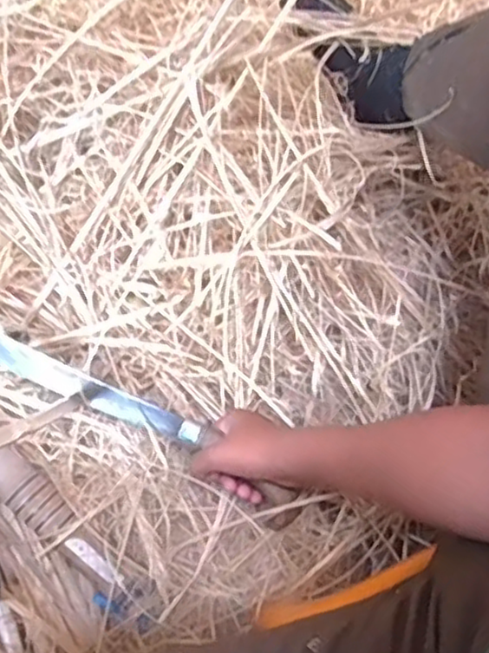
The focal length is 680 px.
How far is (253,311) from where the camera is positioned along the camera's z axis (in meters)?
0.707

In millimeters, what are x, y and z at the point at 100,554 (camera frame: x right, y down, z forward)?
(-150, 238, 696)

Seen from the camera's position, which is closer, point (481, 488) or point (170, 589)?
point (481, 488)

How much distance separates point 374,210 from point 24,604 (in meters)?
0.592

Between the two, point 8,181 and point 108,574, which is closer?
point 108,574

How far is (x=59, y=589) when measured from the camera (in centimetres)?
69.7

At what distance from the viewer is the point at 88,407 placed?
0.712m

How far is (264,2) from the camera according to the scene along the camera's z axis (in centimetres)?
78.7

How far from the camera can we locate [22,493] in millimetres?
712

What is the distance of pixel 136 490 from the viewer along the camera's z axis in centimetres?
71.3

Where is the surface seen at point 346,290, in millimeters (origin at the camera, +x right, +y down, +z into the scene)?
(102, -36, 682)

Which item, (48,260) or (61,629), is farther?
(48,260)

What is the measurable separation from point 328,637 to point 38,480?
1.366 ft

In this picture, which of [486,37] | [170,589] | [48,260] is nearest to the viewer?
[486,37]

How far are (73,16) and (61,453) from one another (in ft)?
1.560

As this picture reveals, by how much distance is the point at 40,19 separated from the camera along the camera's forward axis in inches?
29.28

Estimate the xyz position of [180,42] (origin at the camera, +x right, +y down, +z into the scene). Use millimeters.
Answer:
(-65, -291, 705)

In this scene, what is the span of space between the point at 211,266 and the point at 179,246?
0.057 m

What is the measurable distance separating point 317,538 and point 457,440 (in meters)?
0.301

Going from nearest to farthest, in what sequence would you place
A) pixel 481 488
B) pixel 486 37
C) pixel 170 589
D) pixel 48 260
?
pixel 481 488
pixel 486 37
pixel 170 589
pixel 48 260

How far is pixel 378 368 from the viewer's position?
2.236 feet

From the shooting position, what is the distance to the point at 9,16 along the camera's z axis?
737 millimetres

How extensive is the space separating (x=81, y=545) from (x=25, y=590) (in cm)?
7.9
